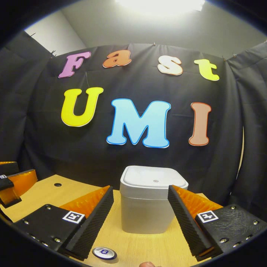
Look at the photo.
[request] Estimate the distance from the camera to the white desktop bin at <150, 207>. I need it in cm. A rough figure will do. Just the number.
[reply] 28
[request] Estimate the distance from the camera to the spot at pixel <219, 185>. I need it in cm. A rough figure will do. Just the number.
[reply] 60
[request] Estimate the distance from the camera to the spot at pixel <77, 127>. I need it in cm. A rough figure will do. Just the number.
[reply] 70
